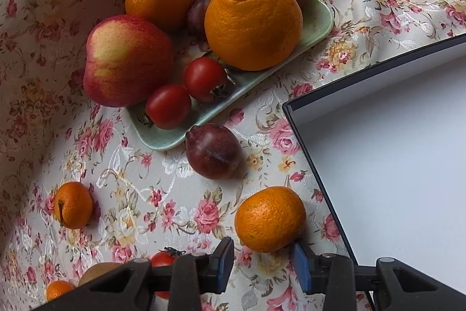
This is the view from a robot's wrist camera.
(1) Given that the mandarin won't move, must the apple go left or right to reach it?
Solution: Right
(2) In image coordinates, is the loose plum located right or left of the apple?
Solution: Right
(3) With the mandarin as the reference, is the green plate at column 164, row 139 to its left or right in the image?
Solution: Left
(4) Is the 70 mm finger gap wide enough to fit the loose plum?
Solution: Yes
